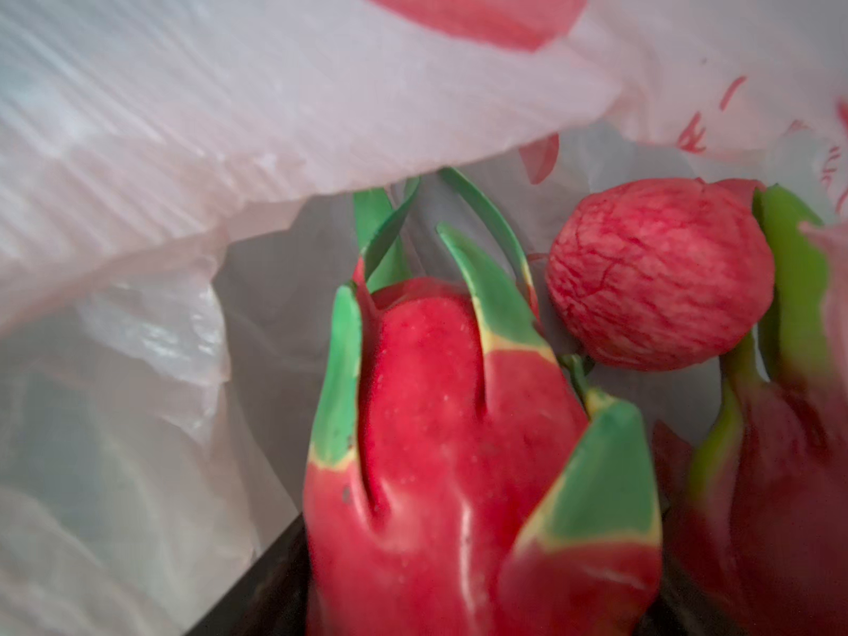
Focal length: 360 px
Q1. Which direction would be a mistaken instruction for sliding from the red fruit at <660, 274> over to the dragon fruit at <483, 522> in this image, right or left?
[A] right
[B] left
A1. A

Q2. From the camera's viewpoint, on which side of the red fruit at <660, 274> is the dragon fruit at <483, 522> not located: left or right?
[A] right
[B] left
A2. A

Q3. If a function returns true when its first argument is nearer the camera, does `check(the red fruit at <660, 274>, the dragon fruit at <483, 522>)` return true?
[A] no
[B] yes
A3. A

